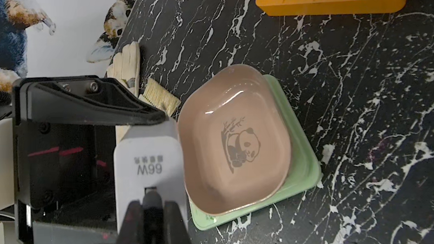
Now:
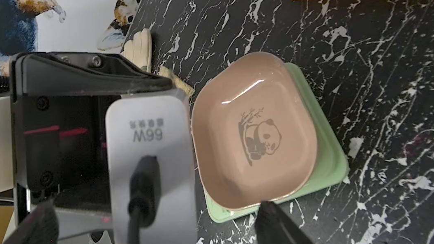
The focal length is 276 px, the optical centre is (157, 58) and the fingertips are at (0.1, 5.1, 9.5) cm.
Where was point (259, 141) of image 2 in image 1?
[240, 149]
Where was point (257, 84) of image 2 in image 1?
[238, 94]
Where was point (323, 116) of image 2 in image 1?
[298, 125]
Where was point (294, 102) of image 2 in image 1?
[272, 112]
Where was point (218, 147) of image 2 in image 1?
[202, 155]
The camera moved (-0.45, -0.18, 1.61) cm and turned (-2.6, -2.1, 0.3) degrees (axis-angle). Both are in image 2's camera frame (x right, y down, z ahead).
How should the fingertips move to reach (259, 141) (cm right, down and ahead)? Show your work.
Match in image 1: (240, 149)
Lens distortion: small
Without the rotation = (240, 149) rotated by (2.6, 2.1, -0.3) degrees = (250, 136)
Shift in x = 250 − 259 = -9 px, too small to triangulate
Depth by eye ≈ 31.5 cm
Right of the camera ≈ 11.6 cm
Down from the camera ≈ 8.8 cm
Offset = (right, down, depth) − fingertips = (11.6, 8.8, 31.5) − (0.1, 5.1, 9.5) = (11.5, 3.7, 22.0) cm
If I closed now, would that point be between the fingertips? no
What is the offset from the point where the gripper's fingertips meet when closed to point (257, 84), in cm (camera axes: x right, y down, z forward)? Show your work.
Match in image 1: (238, 94)
Lens distortion: small
Without the rotation = (238, 94) rotated by (2.6, 2.1, -0.3) degrees = (249, 81)
Shift in x = 249 − 257 = -8 px, too small to triangulate
Depth by eye ≈ 32.8 cm
Right of the camera ≈ 11.9 cm
Down from the camera ≈ 2.8 cm
Offset = (right, down, depth) − fingertips = (11.9, 2.8, 32.8) − (0.1, 5.1, 9.5) = (11.8, -2.3, 23.3) cm
If I closed now, would that point be between the fingertips? no
